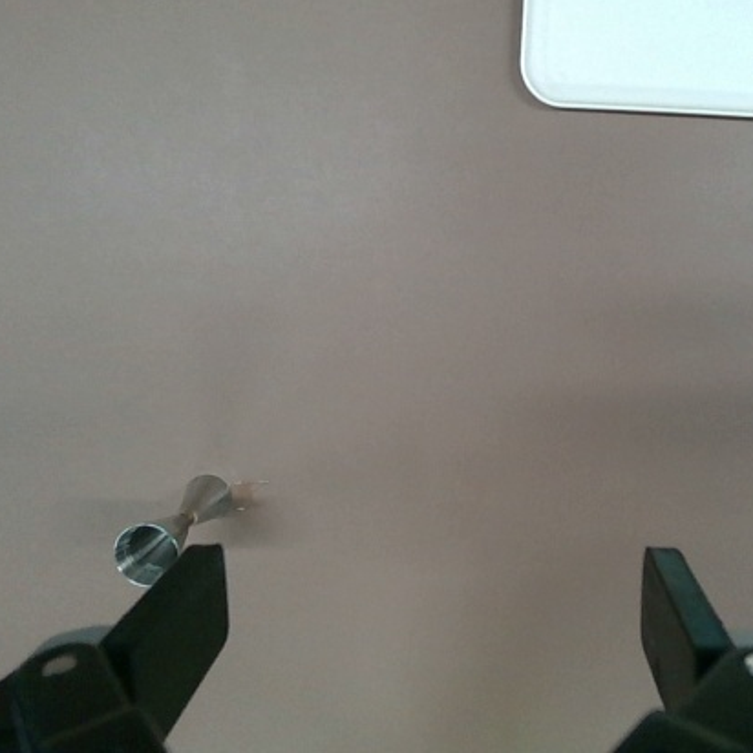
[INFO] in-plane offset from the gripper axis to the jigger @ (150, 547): left: 22.9cm and down: 13.1cm
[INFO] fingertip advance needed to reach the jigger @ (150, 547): 33.7cm
